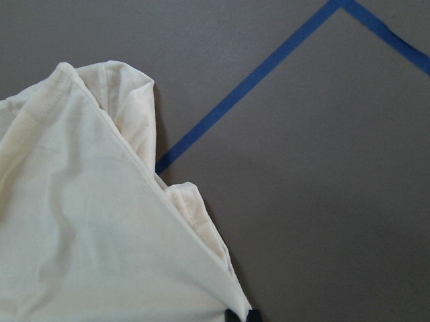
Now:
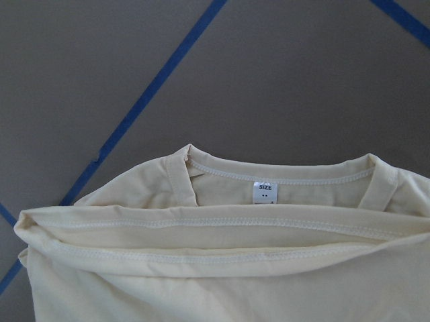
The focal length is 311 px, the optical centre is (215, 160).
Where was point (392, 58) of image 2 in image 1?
out of view
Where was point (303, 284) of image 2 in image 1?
out of view
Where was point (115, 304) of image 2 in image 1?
out of view
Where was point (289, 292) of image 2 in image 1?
out of view
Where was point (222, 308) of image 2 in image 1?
out of view
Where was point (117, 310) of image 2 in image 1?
out of view
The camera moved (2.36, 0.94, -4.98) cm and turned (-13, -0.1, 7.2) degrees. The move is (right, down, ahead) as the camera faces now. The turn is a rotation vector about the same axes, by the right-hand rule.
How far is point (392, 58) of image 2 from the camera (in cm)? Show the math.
Same point in image 1: out of view, so can't triangulate
Depth ≈ 23.4 cm
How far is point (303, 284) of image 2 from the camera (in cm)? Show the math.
Same point in image 1: out of view, so can't triangulate
Depth ≈ 25.4 cm
